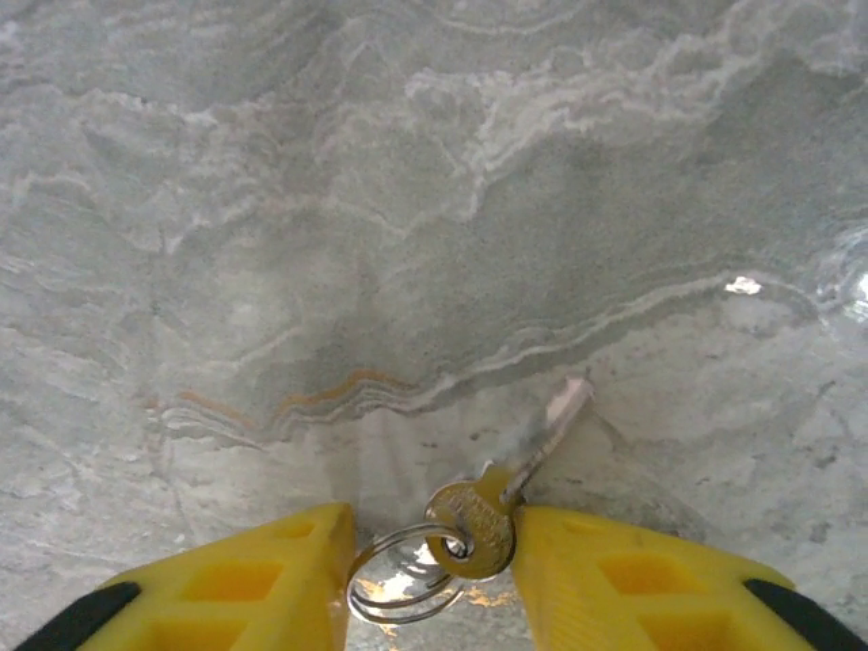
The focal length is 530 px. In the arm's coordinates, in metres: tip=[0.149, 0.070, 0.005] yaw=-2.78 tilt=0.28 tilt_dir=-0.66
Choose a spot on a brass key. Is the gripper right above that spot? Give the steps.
Brass key: pixel (478, 529)
Going straight down, the gripper lands at: (441, 526)
Offset right in the picture ~ 0.007 m
Offset up in the picture ~ 0.001 m
Picture right, in the arm's axes = (cos(yaw), sin(yaw)) = (cos(-2.78), sin(-2.78)) = (-0.935, -0.354)
Picture up, in the arm's axes = (-sin(yaw), cos(yaw)) = (0.354, -0.935)
Move = offset right * picture right + offset up * picture up = 0.007 * (-0.935, -0.354) + 0.001 * (0.354, -0.935) = (-0.006, -0.003) m
Target = tip + move = (0.149, 0.070) + (-0.006, -0.003) = (0.143, 0.067) m
Distance to move = sqrt((-0.006)**2 + (-0.003)**2) = 0.007 m
Lined up (within 0.02 m)? 0.007 < 0.02, so yes
